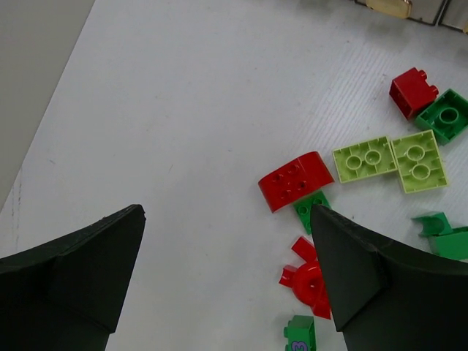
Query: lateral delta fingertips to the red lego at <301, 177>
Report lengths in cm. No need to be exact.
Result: From here, 6 centimetres right.
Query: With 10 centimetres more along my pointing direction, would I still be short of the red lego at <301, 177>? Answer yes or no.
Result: No.
